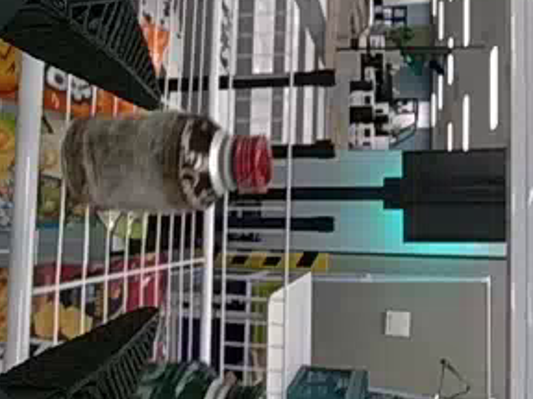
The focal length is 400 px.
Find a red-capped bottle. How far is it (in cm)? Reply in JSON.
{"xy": [134, 161], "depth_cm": 25.2}
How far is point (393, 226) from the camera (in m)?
2.116
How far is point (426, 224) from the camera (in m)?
1.412
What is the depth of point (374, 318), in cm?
207.2
